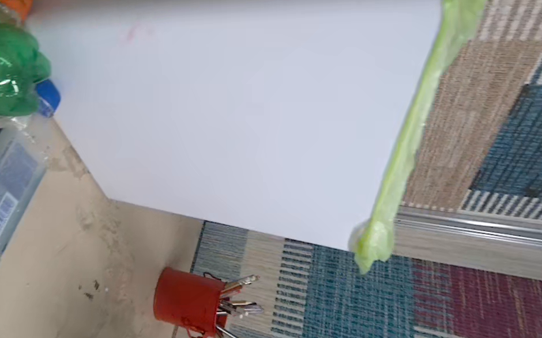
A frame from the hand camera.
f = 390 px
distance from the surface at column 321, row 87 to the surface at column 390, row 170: 87 millimetres
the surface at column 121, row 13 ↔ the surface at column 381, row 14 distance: 155 millimetres
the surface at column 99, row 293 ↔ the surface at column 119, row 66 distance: 329 millimetres
